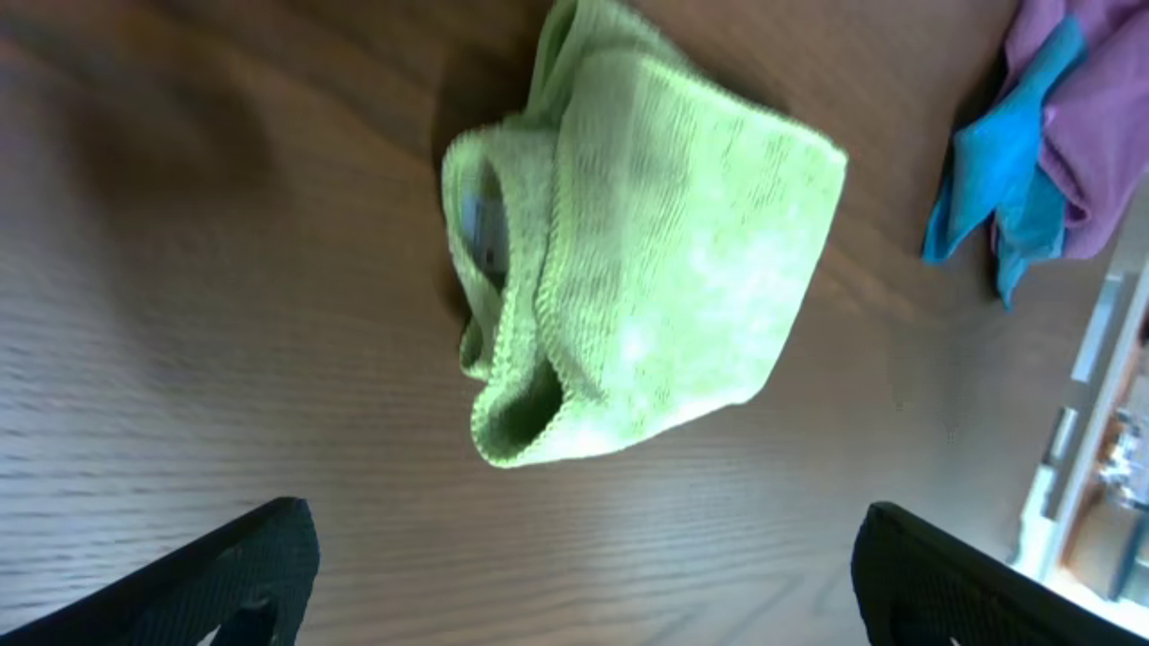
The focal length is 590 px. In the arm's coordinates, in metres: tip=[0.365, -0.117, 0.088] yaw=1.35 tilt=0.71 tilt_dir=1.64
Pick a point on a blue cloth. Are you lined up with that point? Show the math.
Blue cloth: pixel (999, 182)
Going straight down, the gripper lands at: (357, 367)
Error right in the image ≈ 0.380 m
Error up in the image ≈ 0.050 m
Image right, in the arm's axes = (cos(yaw), sin(yaw)) = (cos(1.35), sin(1.35)) = (0.219, 0.976)
Image up, in the arm's axes = (-sin(yaw), cos(yaw)) = (-0.976, 0.219)
Move = error right × image right + error up × image up = 0.380 × (0.219, 0.976) + 0.050 × (-0.976, 0.219) = (0.034, 0.382) m
New position = tip + move = (0.365, -0.117) + (0.034, 0.382) = (0.399, 0.265) m
Distance to move = √(0.034² + 0.382²) = 0.384 m
Lined up (within 0.02 m)? 0.384 ≥ 0.02, so no
